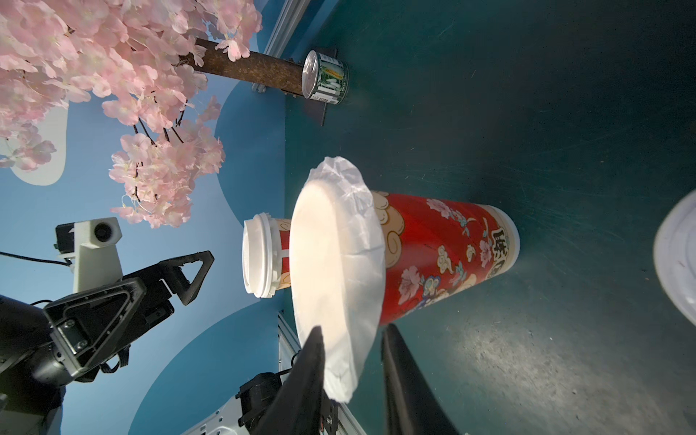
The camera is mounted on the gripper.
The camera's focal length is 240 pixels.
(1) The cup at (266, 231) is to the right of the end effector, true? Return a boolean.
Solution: false
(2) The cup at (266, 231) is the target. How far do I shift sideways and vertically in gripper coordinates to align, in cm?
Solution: The sideways and vertical offset from the gripper's axis to the cup at (266, 231) is 8.9 cm left and 5.4 cm down.
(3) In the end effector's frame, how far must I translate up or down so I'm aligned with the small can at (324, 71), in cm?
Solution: For the arm to point straight at the small can at (324, 71), its up/down shift in gripper coordinates is 9.2 cm up.
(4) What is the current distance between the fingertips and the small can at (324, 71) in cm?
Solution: Straight-line range from the fingertips to the small can at (324, 71): 42.0 cm.
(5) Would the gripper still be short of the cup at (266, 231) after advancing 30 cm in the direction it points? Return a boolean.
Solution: false
